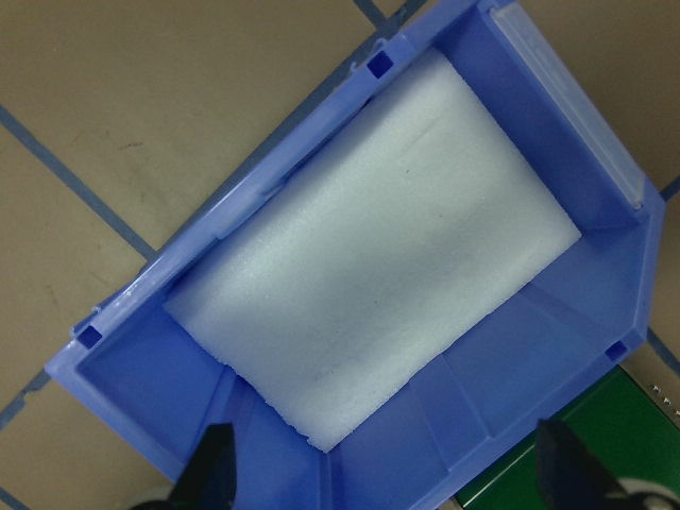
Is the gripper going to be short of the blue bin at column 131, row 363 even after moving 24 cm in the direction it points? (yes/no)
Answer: No
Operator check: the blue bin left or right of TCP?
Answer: Looks like left.
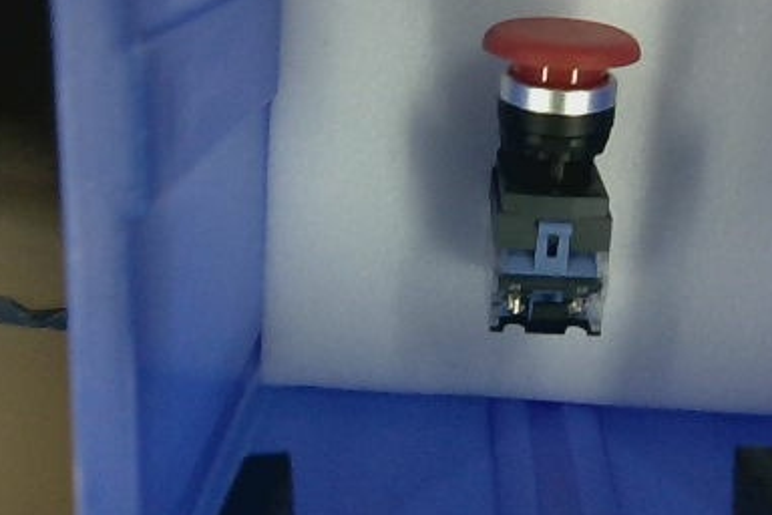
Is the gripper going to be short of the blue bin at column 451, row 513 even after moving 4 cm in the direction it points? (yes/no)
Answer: Yes
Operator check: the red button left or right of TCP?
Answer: Looks like right.
